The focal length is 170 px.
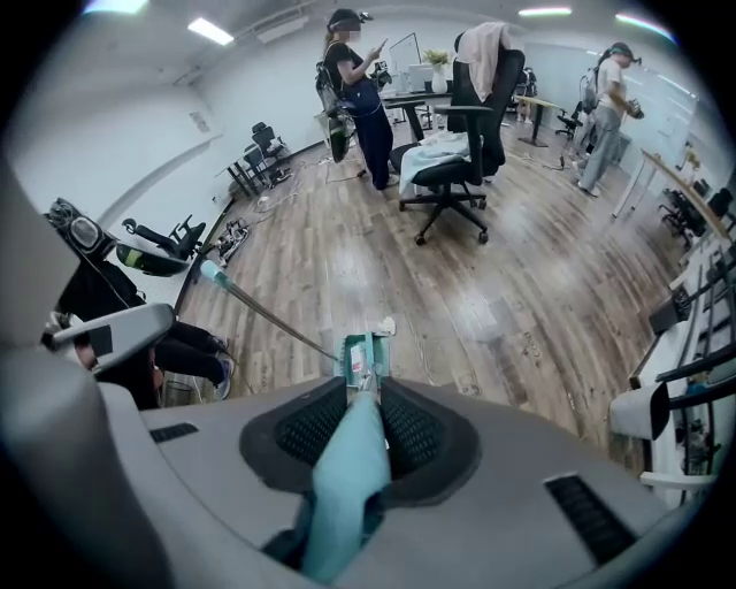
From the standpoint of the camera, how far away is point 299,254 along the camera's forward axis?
4.468 ft

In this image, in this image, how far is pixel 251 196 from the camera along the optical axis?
2841 mm

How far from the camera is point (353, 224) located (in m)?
1.366

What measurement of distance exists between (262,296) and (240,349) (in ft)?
1.396

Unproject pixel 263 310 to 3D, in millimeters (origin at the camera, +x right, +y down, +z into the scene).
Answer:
(-232, 42, 372)

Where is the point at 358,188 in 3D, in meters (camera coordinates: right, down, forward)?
(-0.058, -1.106, 1.693)

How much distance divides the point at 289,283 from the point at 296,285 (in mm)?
78

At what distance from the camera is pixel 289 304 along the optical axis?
1.121 meters

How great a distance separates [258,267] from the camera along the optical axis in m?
1.460

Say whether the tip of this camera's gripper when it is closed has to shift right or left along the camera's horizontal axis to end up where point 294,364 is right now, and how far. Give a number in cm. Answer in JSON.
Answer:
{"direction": "left", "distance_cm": 37.4}

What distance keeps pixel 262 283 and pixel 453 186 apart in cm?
184.7

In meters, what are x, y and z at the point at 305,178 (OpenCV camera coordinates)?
(-0.902, -1.750, 2.346)

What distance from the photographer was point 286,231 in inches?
63.81

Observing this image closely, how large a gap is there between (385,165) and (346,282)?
1165 millimetres

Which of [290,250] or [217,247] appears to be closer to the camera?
[290,250]

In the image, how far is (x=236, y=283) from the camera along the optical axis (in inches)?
57.06

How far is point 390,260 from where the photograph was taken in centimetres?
107.2

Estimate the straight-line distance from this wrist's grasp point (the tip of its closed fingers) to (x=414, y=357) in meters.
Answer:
0.728

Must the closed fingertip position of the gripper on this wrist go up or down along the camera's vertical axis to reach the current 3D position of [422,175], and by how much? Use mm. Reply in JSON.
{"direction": "up", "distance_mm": 592}

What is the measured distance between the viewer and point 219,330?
120.9 centimetres

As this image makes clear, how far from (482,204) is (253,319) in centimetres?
190.2

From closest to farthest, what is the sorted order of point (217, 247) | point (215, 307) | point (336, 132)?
1. point (336, 132)
2. point (215, 307)
3. point (217, 247)

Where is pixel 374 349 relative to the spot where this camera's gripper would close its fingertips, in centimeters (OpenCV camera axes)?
(5.8, 22.1, 70.1)

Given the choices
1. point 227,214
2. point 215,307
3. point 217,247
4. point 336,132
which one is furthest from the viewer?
point 227,214

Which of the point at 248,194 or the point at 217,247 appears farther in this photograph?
the point at 248,194

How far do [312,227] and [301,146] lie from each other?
12.388 feet
